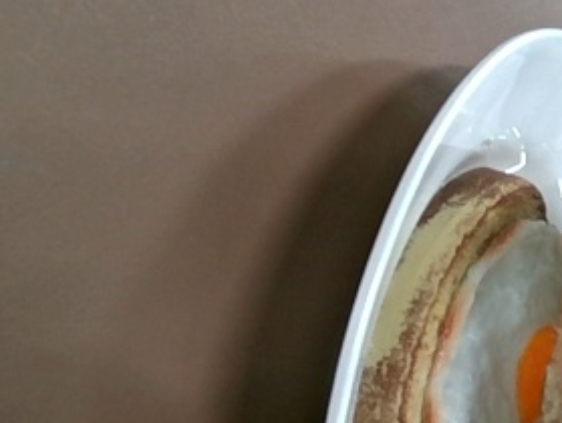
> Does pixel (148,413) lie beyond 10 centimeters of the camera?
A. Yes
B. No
A.
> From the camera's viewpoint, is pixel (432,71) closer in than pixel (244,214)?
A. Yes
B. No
B.
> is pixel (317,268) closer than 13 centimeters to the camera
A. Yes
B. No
B.
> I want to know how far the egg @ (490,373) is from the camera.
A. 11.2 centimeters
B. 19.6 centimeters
B.
